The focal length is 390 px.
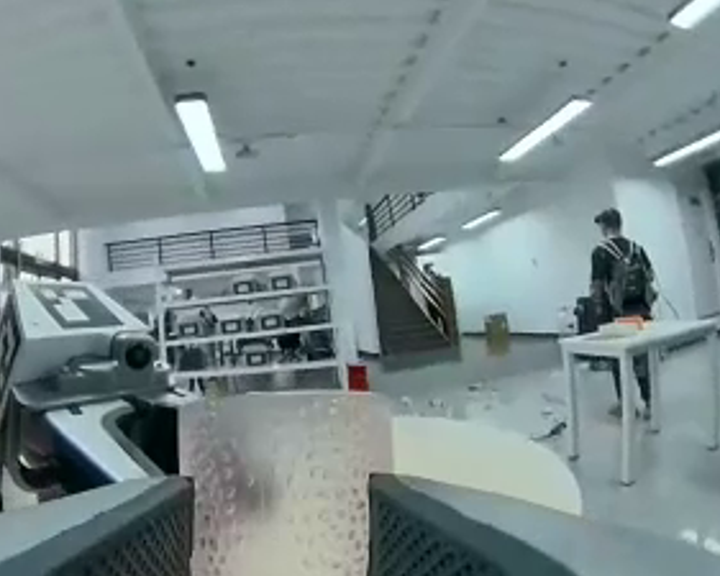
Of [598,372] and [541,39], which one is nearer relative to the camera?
[541,39]

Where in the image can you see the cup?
(283, 538)

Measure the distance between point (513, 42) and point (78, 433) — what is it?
3.573m

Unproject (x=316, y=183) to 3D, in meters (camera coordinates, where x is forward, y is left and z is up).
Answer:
(4.904, 0.541, 1.371)

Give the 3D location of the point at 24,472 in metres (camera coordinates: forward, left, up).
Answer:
(0.150, 0.179, -0.105)

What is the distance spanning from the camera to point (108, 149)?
3096mm

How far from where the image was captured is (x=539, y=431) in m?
3.044

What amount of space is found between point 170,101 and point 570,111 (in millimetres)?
3316

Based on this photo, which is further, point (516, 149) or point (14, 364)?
point (516, 149)

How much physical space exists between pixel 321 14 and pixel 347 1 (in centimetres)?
18.5

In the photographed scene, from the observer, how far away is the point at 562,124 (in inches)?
131.28

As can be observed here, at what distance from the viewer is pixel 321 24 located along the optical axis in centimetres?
225.3

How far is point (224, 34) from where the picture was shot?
2.115 meters

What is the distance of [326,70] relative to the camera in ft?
9.119

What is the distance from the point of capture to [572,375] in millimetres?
2406

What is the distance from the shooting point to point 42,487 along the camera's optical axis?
5.87 inches

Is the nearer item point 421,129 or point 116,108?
point 116,108

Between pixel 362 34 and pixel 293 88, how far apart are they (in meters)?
0.765
